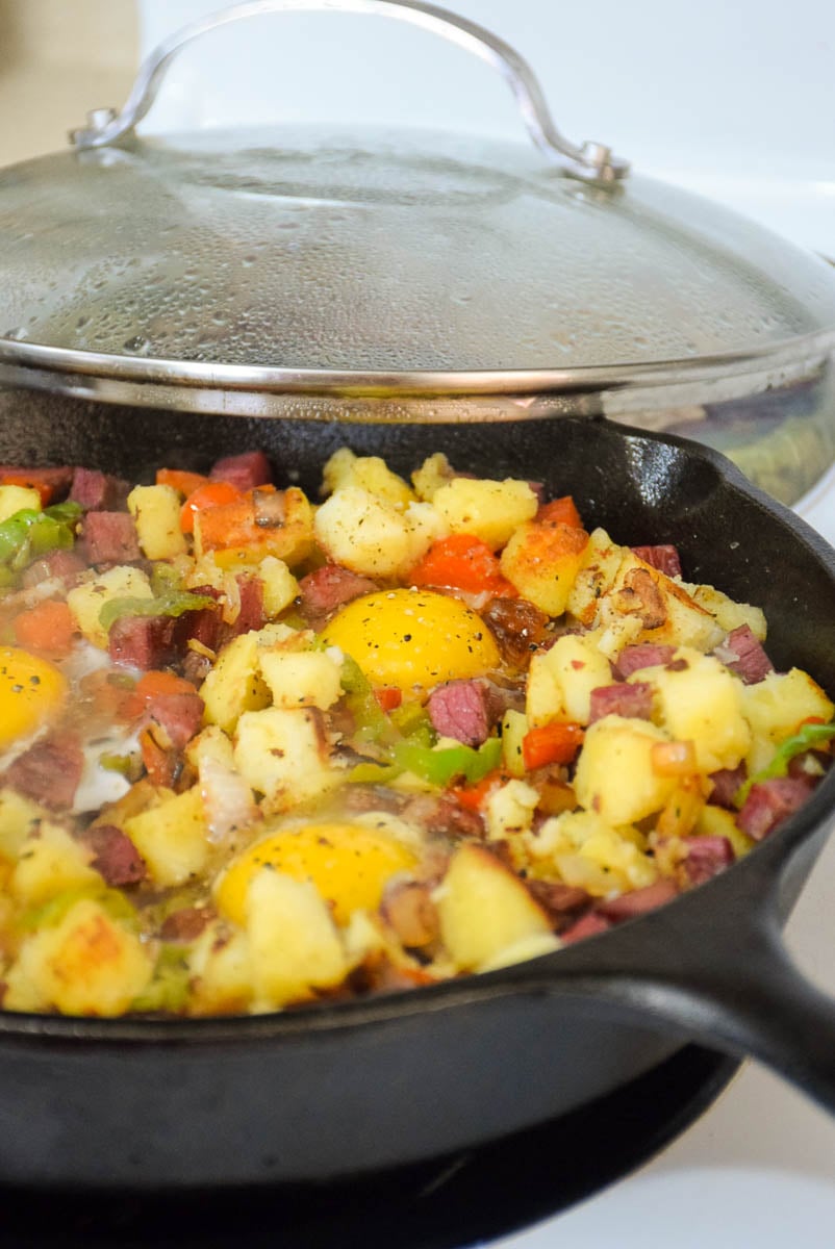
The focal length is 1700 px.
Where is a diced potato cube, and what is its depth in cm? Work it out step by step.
Location: (291, 939)
Edge pixels: (269, 868), (306, 997)
Span in the image = √((306 - 269)² + (997 - 868)²) = 134 px
Real span ≈ 2.3 cm
Distance from the camera = focal length · real span / span in the image = 1700 · 2.3 / 134 = 29.2 cm
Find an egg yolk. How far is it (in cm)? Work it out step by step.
Location: (320, 864)
Edge pixels: (220, 880), (415, 857)
Span in the image = √((415 - 220)² + (880 - 857)²) = 196 px
Real span ≈ 3.9 cm
Distance from the camera = focal length · real span / span in the image = 1700 · 3.9 / 196 = 33.8 cm
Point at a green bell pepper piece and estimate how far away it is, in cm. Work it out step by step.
Location: (154, 606)
Edge pixels: (99, 613), (212, 598)
Span in the image = √((212 - 99)² + (613 - 598)²) = 114 px
Real span ≈ 2.9 cm
Distance from the camera = focal length · real span / span in the image = 1700 · 2.9 / 114 = 43.2 cm
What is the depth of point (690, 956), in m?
0.274
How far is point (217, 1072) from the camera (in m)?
0.270
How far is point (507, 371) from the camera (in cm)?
40.0
